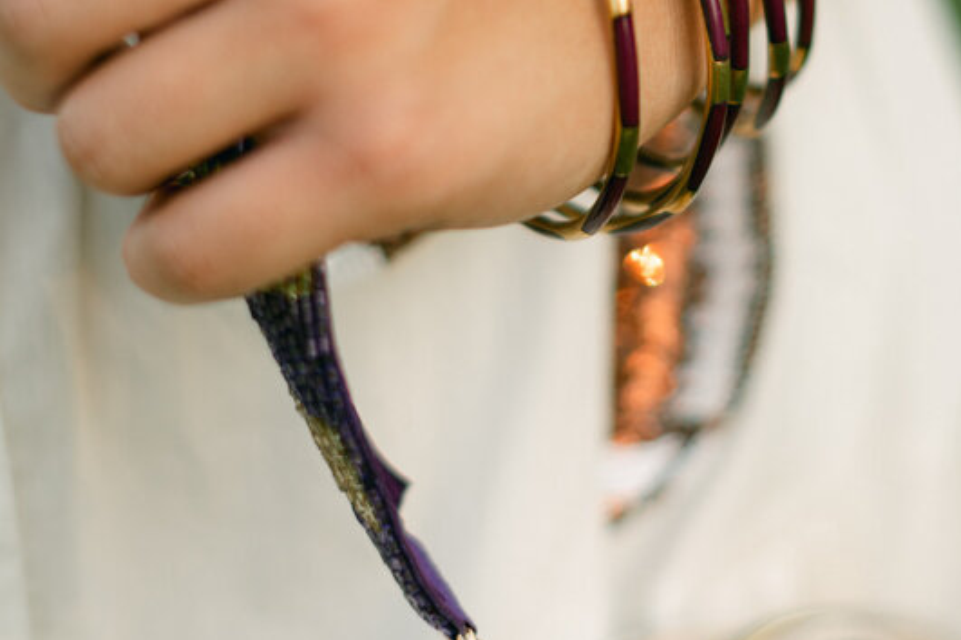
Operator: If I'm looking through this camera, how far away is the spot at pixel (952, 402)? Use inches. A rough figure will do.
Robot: 23 inches.
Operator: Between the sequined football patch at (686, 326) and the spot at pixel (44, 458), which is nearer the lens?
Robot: The spot at pixel (44, 458).
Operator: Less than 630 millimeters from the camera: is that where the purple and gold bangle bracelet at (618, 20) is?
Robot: Yes.
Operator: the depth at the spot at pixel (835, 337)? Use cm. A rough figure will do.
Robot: 54 centimeters.
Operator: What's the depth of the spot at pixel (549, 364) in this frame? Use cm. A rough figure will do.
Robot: 47 centimeters.
